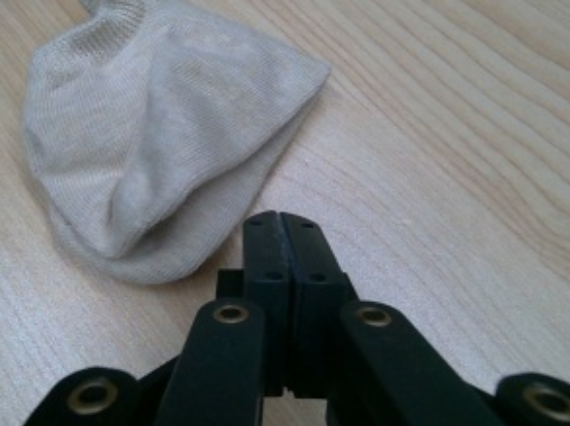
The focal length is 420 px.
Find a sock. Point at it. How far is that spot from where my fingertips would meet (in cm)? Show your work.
Where the fingertips would meet: at (275, 257), depth ≈ 11.2 cm
Sock: at (152, 125), depth ≈ 12.4 cm
Ahead = object depth − fingertip depth = 12.4 − 11.2 = 1.2 cm
Right of the fingertips ≈ -3.5 cm
Down from the fingertips ≈ -3.8 cm
Total distance = √(ahead² + right² + down²) = √(1.2² + (-3.5)² + (-3.8)²) = 5.3 cm
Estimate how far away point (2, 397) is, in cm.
10.3
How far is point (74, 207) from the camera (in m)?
0.119
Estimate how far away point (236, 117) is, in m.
0.126
